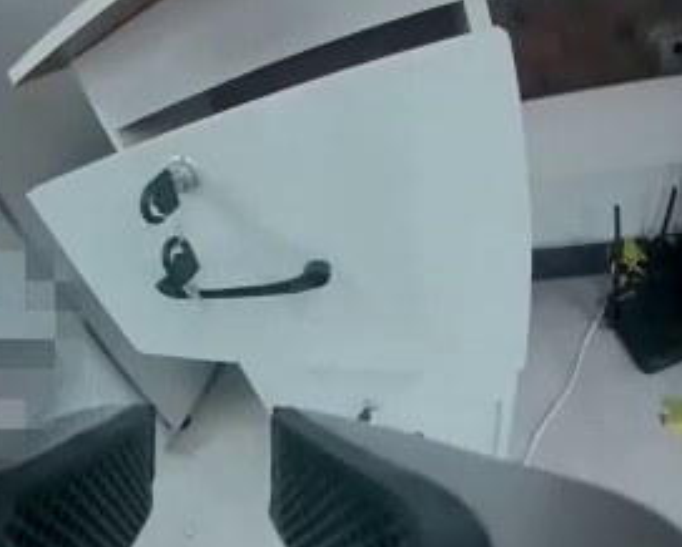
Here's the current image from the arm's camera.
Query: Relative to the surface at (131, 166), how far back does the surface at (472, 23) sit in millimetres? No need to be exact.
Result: approx. 26 mm
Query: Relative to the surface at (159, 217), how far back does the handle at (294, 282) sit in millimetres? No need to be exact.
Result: approx. 36 mm
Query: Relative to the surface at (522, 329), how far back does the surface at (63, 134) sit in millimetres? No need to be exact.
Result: approx. 293 mm
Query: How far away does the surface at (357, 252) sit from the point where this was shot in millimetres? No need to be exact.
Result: approx. 184 mm
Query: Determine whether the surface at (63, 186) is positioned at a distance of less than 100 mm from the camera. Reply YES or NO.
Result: NO
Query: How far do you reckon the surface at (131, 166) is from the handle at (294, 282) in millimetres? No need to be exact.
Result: approx. 108 mm
